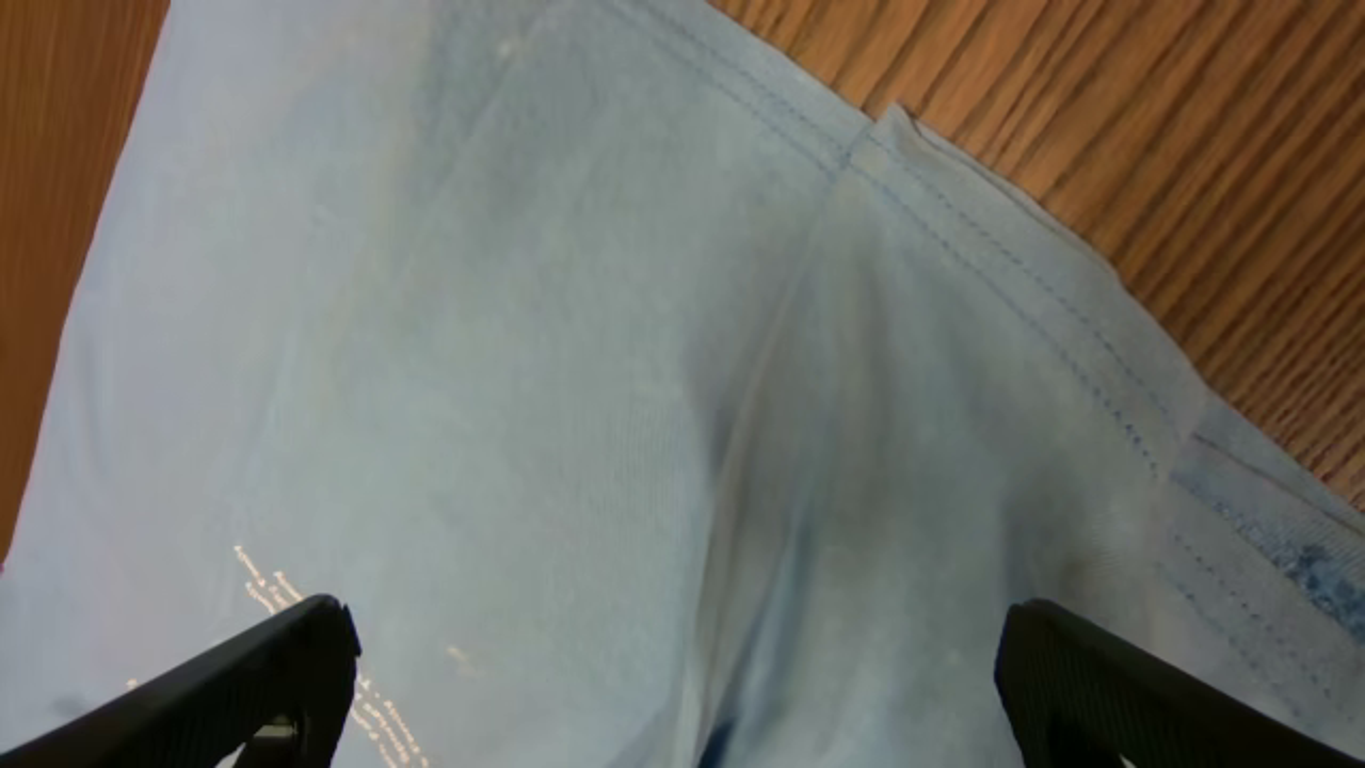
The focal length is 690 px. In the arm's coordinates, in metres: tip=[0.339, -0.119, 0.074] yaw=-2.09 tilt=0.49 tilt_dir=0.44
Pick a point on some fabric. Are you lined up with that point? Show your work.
Fabric: at (589, 359)
Spot straight below the gripper: (814, 473)
Error right in the picture ~ -0.064 m
Error up in the picture ~ 0.026 m
Picture right, in the arm's axes = (cos(yaw), sin(yaw)) = (cos(-2.09), sin(-2.09)) = (-0.496, -0.868)
Picture up, in the arm's axes = (-sin(yaw), cos(yaw)) = (0.868, -0.496)
Move = error right * picture right + error up * picture up = -0.064 * (-0.496, -0.868) + 0.026 * (0.868, -0.496) = (0.054, 0.043) m
Target = tip + move = (0.339, -0.119) + (0.054, 0.043) = (0.393, -0.076) m
Length of the move = sqrt(0.054**2 + 0.043**2) = 0.069 m
Lined up (within 0.02 m)? 0.069 >= 0.02, so no
